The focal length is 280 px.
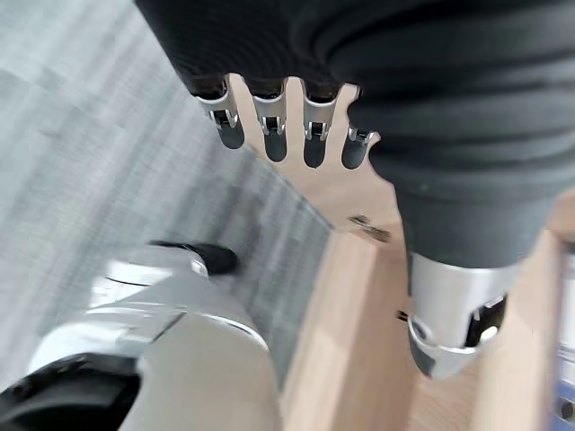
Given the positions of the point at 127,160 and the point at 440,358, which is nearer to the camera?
the point at 440,358

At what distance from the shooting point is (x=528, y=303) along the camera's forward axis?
33.5cm

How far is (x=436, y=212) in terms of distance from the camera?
0.062m

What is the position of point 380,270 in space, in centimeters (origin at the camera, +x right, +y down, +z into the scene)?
(21.3, 10.1, 69.1)

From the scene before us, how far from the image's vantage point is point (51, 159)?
1.605 ft

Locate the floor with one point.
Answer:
[80, 162]

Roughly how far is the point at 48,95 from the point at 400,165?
671 millimetres

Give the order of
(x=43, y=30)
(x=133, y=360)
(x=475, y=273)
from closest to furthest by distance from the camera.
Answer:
(x=475, y=273)
(x=133, y=360)
(x=43, y=30)

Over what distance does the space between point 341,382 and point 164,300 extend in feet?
1.765

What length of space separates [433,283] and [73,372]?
164 mm

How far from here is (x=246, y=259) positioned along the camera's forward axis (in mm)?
626

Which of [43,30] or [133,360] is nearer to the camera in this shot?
[133,360]

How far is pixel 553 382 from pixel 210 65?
19.23 inches

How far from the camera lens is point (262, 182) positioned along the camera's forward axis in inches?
25.80

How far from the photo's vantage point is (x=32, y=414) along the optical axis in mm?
116

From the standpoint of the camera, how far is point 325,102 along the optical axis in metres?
0.137

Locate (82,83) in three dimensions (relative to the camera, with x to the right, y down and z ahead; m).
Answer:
(-0.394, -0.270, 0.517)

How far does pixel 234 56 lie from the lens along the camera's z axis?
2.97 inches
